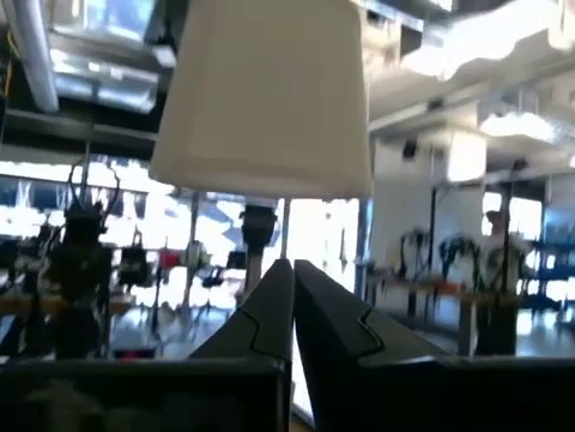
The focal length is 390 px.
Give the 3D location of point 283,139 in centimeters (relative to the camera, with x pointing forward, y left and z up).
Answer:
(34.8, 0.4, 6.8)

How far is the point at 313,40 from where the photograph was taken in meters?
0.39

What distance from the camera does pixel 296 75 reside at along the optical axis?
1.214ft

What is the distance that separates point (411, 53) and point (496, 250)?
1.91 m

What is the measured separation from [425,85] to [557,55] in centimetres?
110.7

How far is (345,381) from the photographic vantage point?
0.06 meters

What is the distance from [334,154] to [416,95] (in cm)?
412.9

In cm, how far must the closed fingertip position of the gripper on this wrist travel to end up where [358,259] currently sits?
479.4

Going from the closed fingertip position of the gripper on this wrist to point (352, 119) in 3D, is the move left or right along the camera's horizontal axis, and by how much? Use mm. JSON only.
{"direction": "right", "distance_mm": 60}

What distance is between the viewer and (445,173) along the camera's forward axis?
15.240 feet

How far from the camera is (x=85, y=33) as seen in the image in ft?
11.18

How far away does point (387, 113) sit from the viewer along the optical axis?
4.15 m

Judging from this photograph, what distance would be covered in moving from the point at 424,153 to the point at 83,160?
13.155 ft

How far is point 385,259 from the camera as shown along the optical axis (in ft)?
15.04

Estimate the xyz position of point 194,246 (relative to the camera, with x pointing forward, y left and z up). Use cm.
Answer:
(484.0, 117.0, -38.3)

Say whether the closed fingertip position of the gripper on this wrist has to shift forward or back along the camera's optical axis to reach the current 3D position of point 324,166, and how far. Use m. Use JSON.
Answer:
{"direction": "forward", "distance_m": 0.246}

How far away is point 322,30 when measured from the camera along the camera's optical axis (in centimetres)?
39.1

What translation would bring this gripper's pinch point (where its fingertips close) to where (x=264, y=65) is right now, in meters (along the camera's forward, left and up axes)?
(0.252, 0.026, 0.159)

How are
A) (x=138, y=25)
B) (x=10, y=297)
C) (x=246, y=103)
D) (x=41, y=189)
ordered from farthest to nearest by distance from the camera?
(x=41, y=189)
(x=138, y=25)
(x=10, y=297)
(x=246, y=103)

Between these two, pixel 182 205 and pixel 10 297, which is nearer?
pixel 10 297

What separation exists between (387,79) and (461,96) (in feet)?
2.46

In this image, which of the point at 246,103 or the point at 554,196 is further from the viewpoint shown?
the point at 554,196

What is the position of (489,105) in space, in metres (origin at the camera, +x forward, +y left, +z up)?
(4.129, -2.083, 1.147)

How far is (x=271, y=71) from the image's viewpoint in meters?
0.36

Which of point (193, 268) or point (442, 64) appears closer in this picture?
point (442, 64)

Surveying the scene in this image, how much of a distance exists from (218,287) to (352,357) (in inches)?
199.53

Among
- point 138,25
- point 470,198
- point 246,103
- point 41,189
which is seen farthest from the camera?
point 470,198
